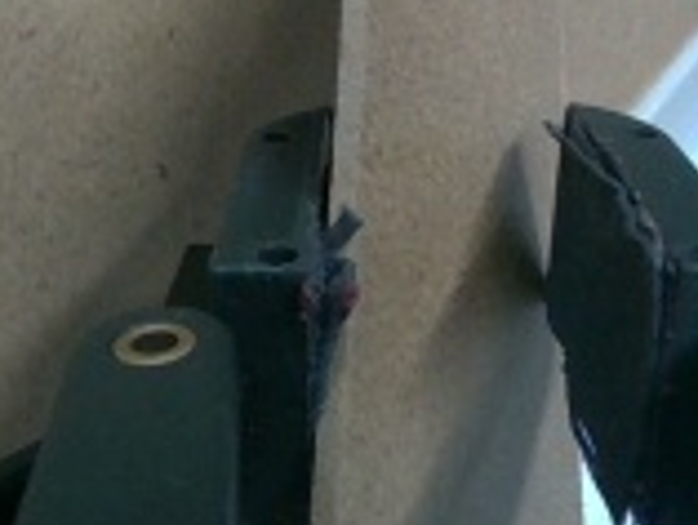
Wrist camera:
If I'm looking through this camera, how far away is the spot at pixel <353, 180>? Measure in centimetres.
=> 9.0 cm
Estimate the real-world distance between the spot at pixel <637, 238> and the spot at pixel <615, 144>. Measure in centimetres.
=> 1.8 cm
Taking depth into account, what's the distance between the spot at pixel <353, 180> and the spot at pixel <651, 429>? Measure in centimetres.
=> 3.4 cm
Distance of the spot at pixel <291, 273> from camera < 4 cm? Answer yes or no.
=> No
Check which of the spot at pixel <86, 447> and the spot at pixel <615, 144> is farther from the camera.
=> The spot at pixel <615, 144>
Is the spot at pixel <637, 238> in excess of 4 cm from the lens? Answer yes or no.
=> Yes
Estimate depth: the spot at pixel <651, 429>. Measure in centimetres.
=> 7.9 cm
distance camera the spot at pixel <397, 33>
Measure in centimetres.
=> 9.4 cm
